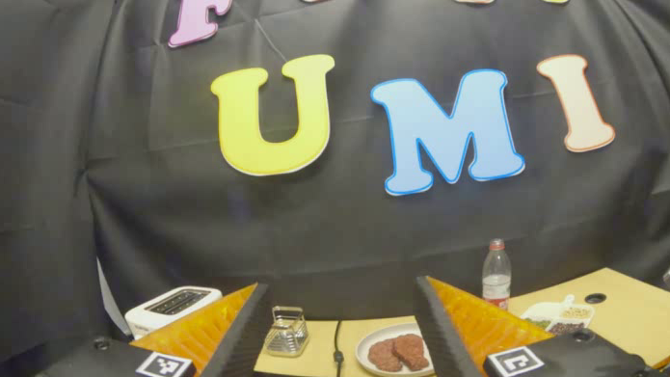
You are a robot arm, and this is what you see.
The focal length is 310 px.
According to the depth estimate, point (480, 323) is 10.0 cm from the camera.
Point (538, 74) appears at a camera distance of 67.4 cm.
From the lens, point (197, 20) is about 83.8 cm away.
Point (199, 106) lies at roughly 80.6 cm from the camera.
